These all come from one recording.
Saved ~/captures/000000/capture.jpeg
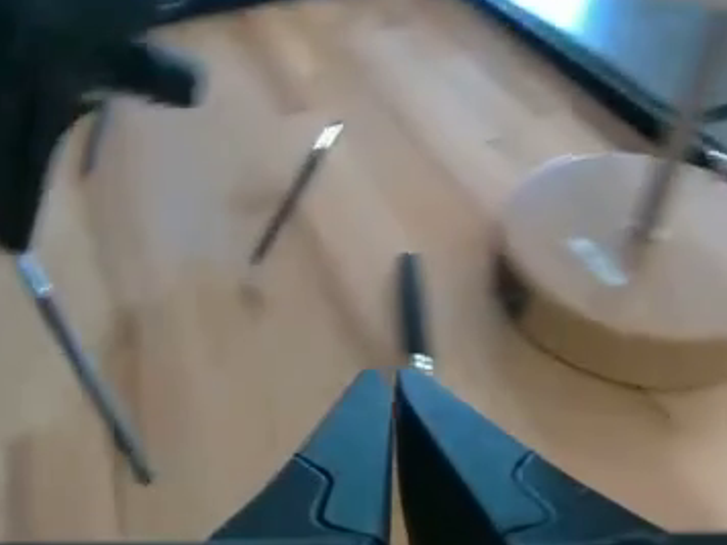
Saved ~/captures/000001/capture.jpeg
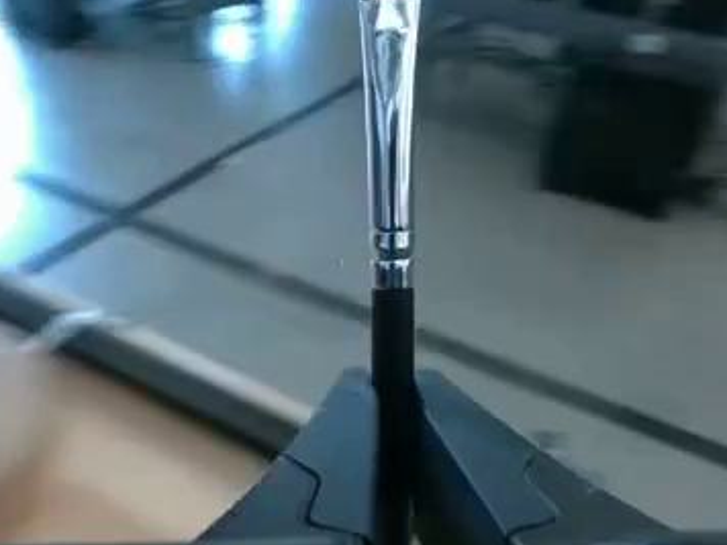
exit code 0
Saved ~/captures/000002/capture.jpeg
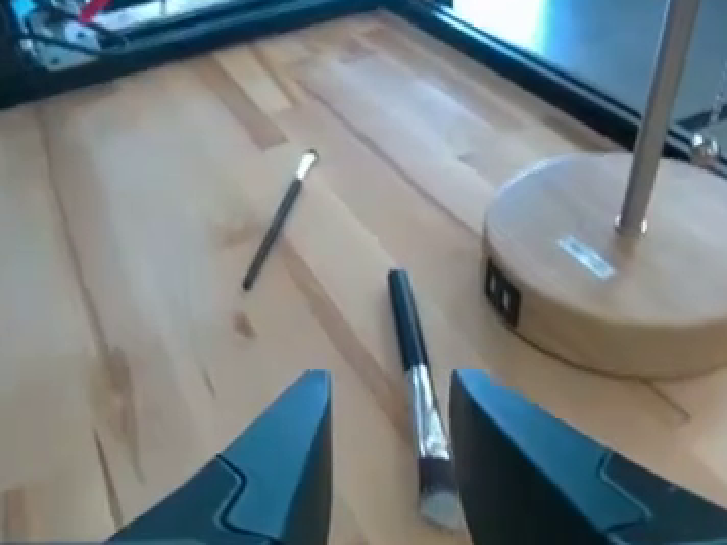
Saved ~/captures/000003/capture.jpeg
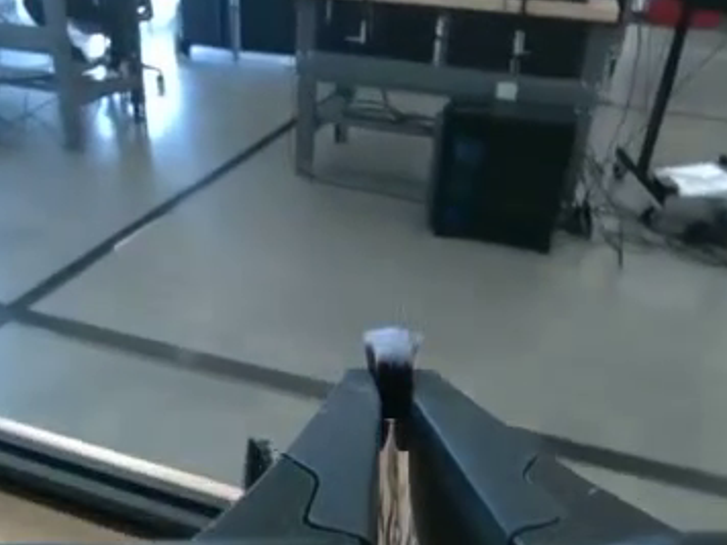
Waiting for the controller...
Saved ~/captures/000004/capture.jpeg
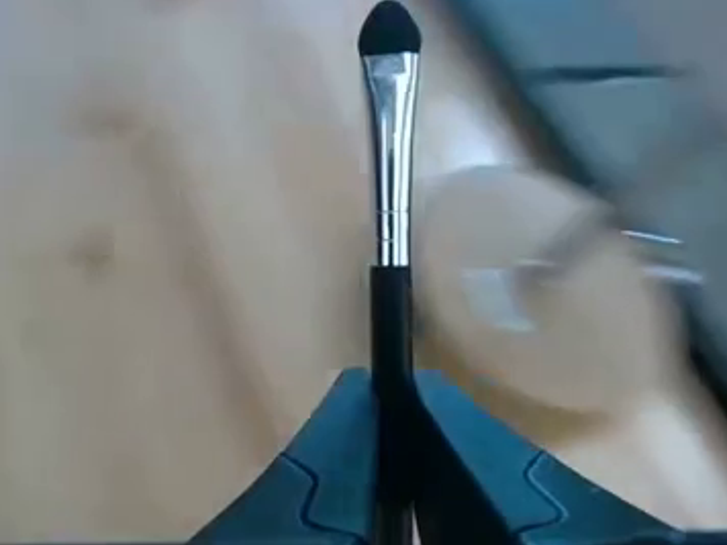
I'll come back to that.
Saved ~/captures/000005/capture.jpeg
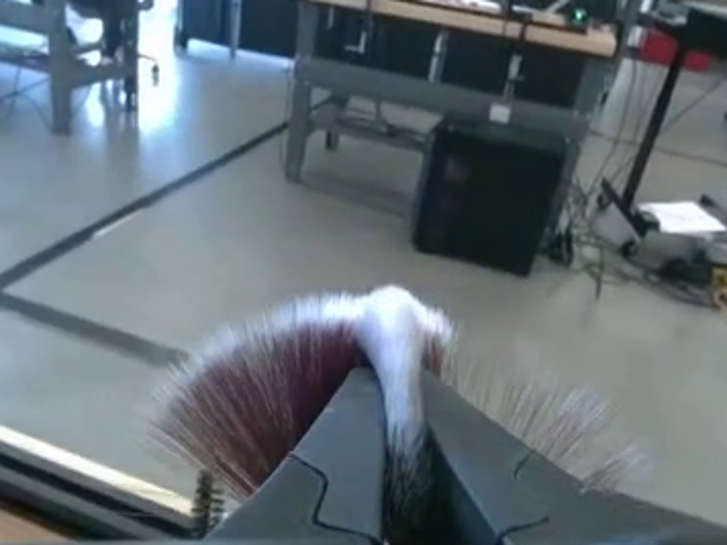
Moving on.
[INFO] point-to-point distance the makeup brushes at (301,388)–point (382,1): 273.9 cm
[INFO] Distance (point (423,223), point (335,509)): 256.0 cm
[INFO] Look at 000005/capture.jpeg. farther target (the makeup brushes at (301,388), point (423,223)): point (423,223)
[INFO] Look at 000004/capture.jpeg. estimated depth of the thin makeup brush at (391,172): 9.6 cm
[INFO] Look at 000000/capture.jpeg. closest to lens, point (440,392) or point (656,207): point (440,392)
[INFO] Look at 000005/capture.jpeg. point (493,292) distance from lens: 246.3 cm
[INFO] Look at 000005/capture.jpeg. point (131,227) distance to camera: 240.2 cm
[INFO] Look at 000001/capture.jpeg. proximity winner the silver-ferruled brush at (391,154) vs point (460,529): point (460,529)
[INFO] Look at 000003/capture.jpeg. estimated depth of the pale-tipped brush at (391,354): 10.1 cm
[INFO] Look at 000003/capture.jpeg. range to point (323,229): 256.2 cm
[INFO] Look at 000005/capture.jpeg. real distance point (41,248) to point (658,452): 201.0 cm
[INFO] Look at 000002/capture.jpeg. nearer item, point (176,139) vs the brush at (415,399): the brush at (415,399)
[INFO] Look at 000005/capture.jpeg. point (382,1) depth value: 263.1 cm
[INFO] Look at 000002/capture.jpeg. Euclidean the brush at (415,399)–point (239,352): 9.3 cm
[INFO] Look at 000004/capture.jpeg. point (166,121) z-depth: 31.9 cm
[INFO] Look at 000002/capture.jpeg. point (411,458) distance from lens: 26.6 cm
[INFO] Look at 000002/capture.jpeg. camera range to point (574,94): 47.3 cm
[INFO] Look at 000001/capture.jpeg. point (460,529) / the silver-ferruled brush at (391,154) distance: 5.1 cm
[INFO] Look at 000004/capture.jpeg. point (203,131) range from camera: 32.4 cm
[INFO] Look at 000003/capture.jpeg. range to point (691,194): 299.7 cm
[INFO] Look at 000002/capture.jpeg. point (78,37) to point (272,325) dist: 42.2 cm
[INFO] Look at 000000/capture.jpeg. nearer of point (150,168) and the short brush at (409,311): the short brush at (409,311)
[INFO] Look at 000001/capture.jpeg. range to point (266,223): 209.8 cm
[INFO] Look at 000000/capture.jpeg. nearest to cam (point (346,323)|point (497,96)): point (346,323)
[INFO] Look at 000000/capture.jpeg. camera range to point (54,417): 29.3 cm
